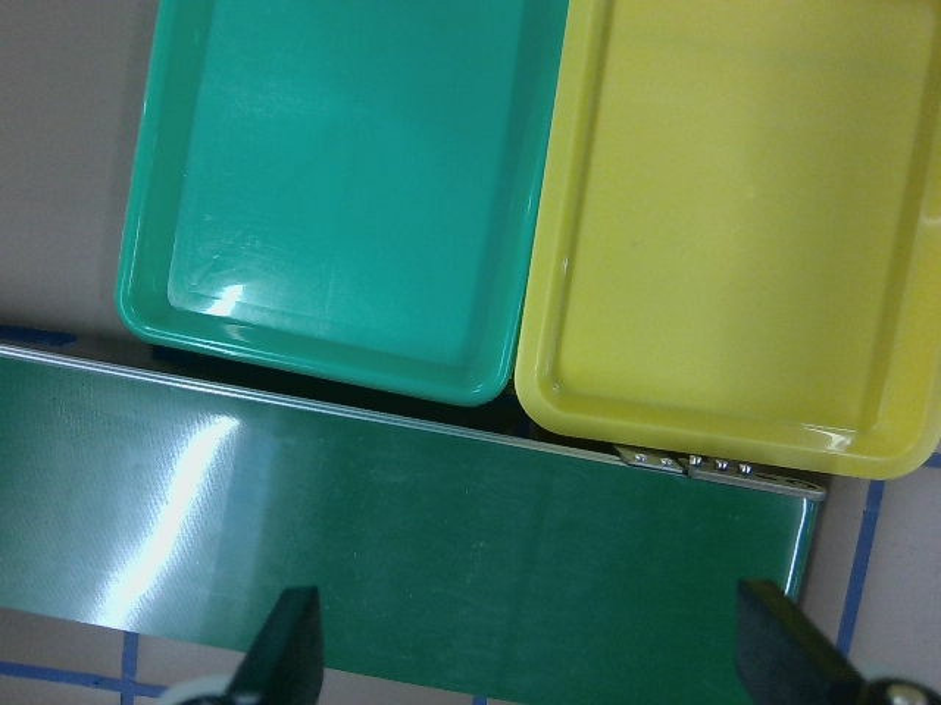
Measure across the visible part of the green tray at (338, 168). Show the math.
Actual span ≈ 24.5 cm
Edge pixels: (139, 145), (537, 205)
Span in the image = √((537 − 139)² + (205 − 145)²) = 402 px
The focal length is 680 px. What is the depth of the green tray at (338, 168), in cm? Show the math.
Depth = focal length × actual span ÷ span in the image = 680 × 24.5 ÷ 402 = 41.4 cm
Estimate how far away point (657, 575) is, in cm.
38.7
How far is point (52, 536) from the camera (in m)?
0.393
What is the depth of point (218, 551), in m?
0.392
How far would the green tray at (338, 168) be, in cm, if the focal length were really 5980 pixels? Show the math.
Depth = focal length × actual span ÷ span in the image = 5980 × 24.5 ÷ 402 = 364.5 cm
